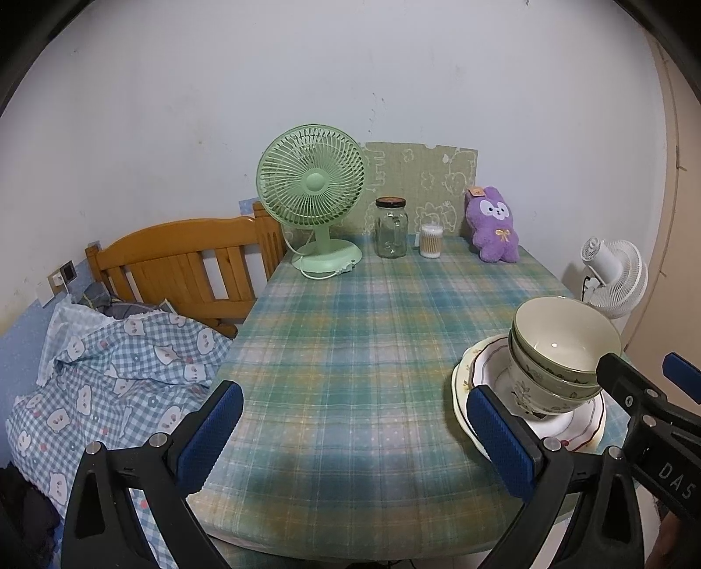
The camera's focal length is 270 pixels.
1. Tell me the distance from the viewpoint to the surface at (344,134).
~434 mm
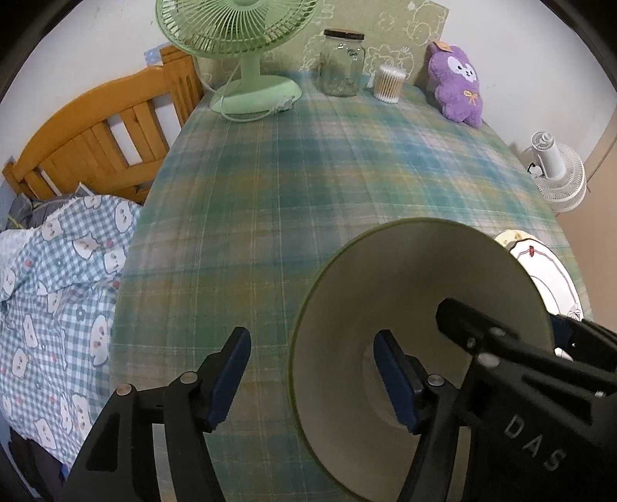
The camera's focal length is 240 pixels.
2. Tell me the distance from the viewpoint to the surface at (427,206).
~240 mm
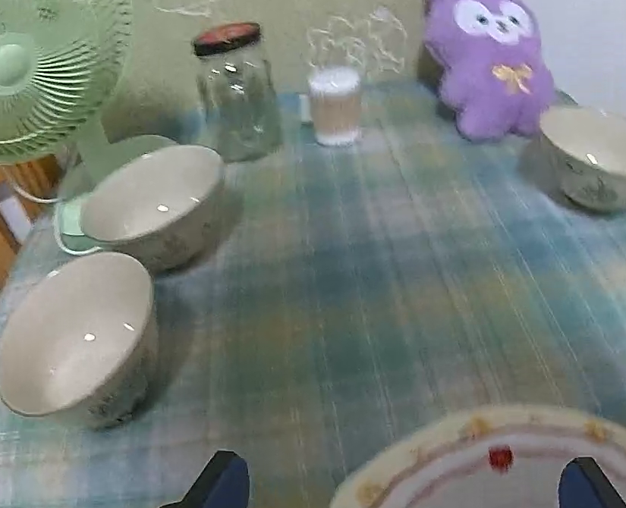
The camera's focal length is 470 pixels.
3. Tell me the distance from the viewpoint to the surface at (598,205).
~349 mm
